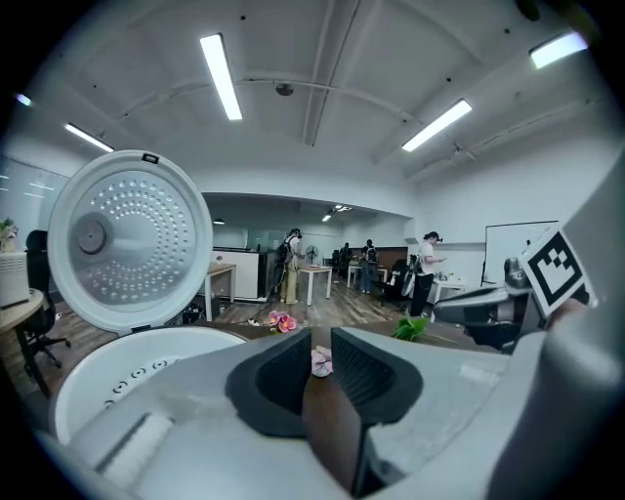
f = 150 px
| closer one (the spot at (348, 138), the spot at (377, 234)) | spot at (348, 138) |
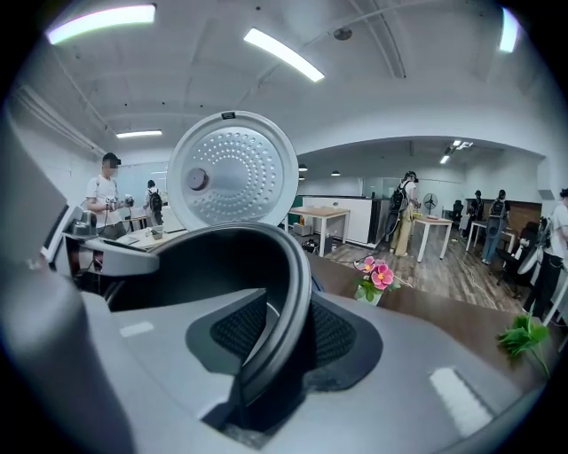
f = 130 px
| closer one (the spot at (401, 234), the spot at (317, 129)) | spot at (401, 234) |
